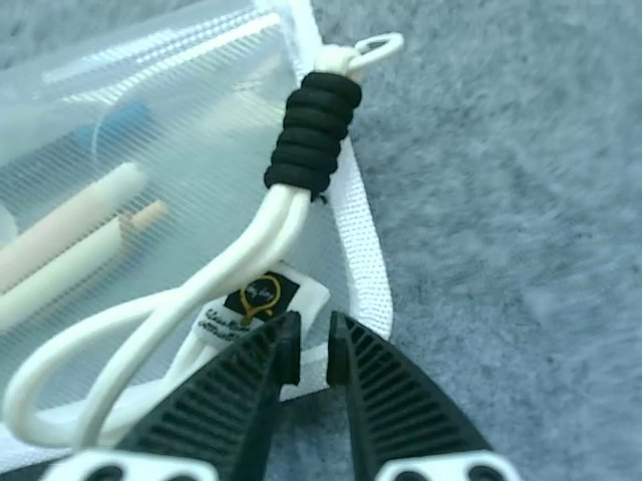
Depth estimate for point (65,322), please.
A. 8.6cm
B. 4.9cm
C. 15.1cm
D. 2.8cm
C. 15.1cm
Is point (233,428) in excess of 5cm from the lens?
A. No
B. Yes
B. Yes
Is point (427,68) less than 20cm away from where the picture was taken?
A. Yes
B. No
A. Yes
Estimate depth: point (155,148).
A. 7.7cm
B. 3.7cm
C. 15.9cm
C. 15.9cm
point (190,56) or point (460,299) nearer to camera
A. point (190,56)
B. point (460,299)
B. point (460,299)
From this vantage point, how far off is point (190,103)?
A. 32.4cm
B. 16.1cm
B. 16.1cm
